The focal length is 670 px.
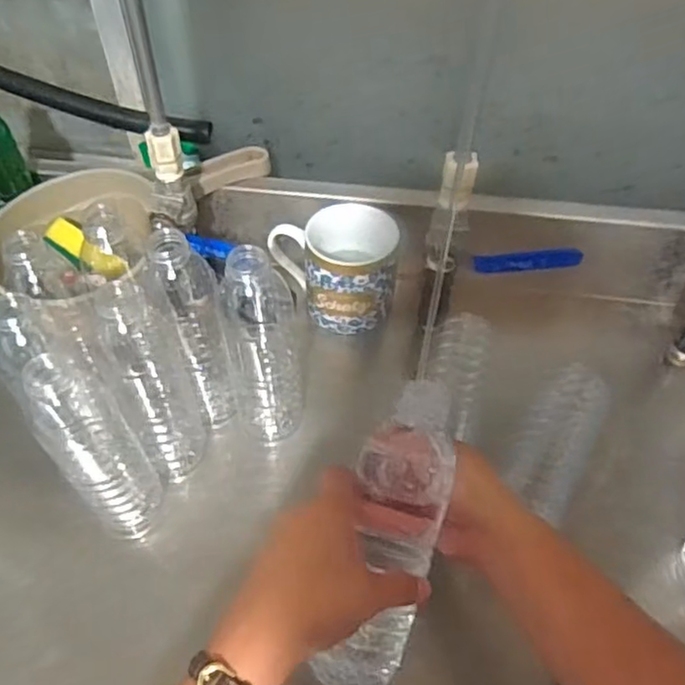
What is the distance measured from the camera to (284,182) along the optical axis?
27.24 inches

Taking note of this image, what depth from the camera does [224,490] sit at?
599 millimetres

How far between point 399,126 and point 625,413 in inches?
15.32

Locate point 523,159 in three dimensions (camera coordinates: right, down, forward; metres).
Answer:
(0.184, -0.185, 0.724)

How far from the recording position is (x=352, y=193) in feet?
2.301

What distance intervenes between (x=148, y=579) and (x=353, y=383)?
0.958ft

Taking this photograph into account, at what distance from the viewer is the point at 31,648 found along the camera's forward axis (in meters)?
0.486

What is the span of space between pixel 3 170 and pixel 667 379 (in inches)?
27.49

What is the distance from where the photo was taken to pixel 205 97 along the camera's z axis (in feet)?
2.331

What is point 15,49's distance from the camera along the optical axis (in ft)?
2.406

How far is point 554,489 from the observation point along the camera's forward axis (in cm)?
54.8

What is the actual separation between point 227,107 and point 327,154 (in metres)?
0.118

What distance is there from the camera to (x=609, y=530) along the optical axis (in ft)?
1.893

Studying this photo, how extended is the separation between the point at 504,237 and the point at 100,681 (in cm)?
60.3

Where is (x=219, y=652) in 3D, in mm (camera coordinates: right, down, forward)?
(-62, 155, 315)

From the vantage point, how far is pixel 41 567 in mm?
524

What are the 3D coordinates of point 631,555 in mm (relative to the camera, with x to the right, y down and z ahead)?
(237, 180, 557)

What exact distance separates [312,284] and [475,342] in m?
0.166
